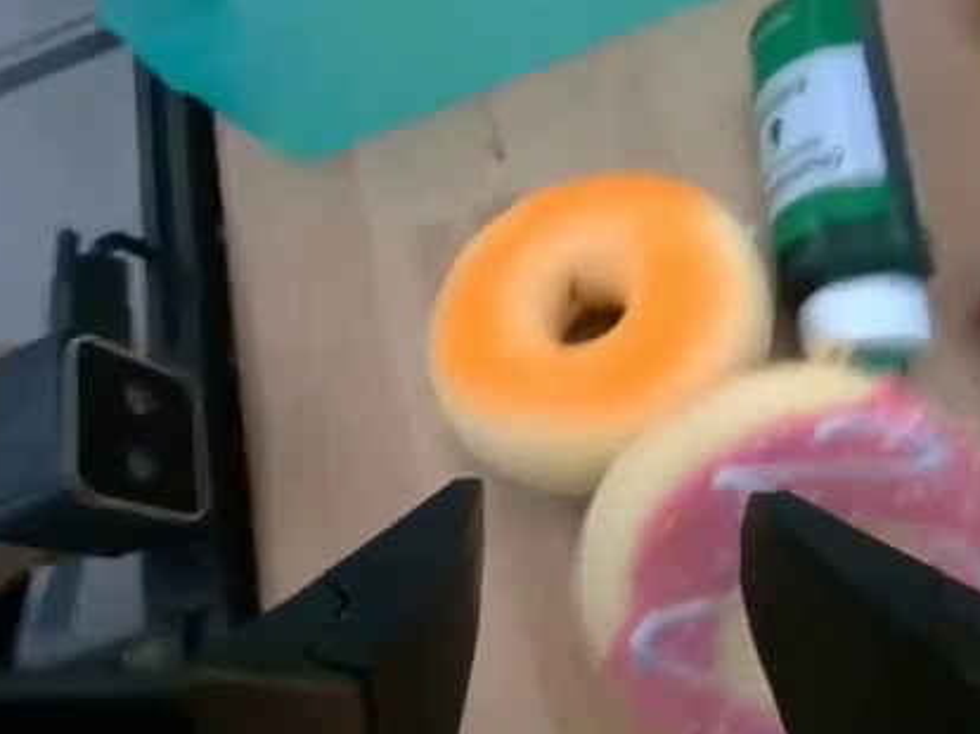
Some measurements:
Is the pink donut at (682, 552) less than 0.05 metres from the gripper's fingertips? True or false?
true
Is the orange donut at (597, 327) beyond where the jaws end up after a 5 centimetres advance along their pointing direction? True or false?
true
